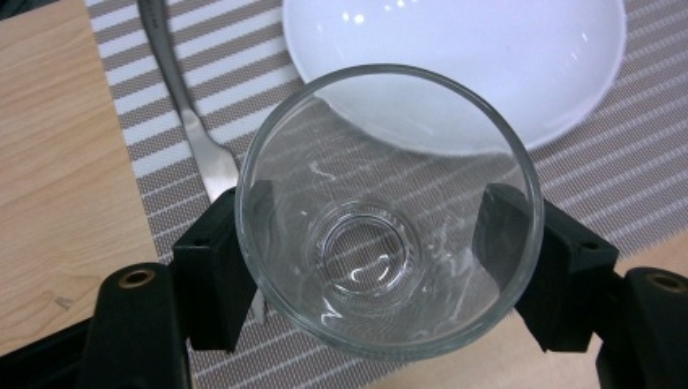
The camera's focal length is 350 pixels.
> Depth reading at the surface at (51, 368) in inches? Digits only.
2.4
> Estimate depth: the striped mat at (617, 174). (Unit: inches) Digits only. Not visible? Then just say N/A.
7.7
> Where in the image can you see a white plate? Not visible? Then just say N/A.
(453, 65)
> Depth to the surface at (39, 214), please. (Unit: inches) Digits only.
7.9
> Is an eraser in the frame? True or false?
False.
